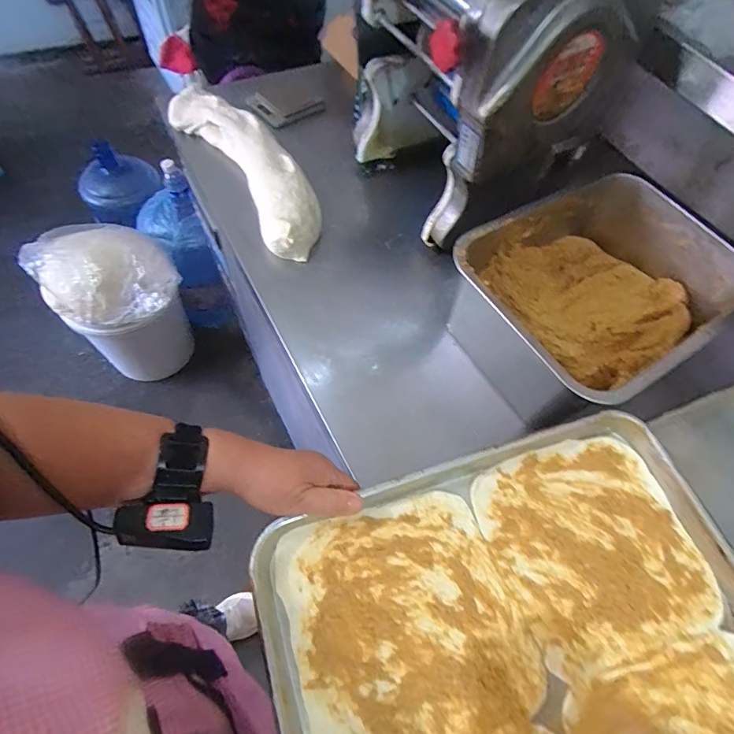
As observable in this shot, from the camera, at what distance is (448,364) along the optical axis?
2.183ft

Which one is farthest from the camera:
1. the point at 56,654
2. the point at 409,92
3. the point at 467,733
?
the point at 409,92

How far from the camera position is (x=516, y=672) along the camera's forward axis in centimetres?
35.9

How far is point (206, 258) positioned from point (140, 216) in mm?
258

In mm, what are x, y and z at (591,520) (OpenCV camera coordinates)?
(213, 146, 416)

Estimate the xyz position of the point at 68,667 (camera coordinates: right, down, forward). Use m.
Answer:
(-0.156, 0.157, 0.230)

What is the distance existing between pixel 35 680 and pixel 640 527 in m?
0.47

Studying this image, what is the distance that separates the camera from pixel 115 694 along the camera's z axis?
241 millimetres

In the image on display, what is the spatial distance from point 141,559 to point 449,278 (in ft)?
3.60

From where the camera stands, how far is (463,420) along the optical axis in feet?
2.21

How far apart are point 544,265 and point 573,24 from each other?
29.1cm

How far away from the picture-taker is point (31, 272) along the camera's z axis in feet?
3.34

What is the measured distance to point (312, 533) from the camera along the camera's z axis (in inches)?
15.40

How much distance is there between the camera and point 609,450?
45.1cm

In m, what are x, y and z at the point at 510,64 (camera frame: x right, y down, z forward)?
(0.152, -0.319, 0.464)

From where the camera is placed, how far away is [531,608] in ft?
1.24

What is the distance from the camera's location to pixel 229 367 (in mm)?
1468

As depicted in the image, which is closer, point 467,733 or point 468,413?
point 467,733

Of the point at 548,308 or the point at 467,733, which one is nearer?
the point at 467,733

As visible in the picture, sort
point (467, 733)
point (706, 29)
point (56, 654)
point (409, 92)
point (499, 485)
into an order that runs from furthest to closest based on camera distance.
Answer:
point (409, 92), point (706, 29), point (499, 485), point (467, 733), point (56, 654)

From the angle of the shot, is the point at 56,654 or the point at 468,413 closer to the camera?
the point at 56,654

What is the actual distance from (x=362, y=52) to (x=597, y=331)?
0.55m

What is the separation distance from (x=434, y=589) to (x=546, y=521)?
12.3cm
